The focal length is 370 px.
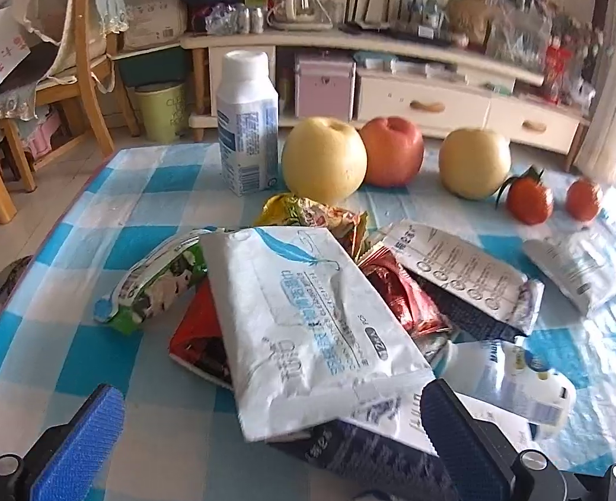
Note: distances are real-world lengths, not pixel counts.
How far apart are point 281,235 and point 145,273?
9.0 cm

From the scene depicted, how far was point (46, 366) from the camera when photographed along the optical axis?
197 mm

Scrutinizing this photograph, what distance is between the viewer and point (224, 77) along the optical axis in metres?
0.285

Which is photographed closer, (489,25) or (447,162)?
(447,162)

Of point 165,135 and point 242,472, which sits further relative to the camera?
point 165,135

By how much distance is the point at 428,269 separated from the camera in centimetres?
25.6

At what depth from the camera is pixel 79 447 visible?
0.221 ft

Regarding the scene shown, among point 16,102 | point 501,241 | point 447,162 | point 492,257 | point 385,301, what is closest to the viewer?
point 385,301

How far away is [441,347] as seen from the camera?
0.724ft

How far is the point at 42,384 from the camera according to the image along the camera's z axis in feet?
0.611

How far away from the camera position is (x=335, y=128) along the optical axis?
1.060 feet

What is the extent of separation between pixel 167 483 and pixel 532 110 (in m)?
1.722

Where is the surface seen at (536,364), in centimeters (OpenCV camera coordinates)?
(14.4, 6.6, 18.7)

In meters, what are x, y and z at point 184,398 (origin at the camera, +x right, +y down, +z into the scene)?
(-0.073, 0.087, 0.196)

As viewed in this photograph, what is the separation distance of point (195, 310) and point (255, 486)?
4.25 inches

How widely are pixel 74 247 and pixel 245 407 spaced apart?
254 millimetres

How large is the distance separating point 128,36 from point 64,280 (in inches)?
54.38

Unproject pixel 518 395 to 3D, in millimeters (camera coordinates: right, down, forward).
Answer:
(126, 81, 177)

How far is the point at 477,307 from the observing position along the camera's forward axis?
0.751 feet

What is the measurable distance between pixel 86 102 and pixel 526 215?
1.301m

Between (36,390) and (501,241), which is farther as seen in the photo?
(501,241)

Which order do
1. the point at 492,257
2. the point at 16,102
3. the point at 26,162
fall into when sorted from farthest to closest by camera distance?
the point at 26,162
the point at 16,102
the point at 492,257

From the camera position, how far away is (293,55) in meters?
1.231
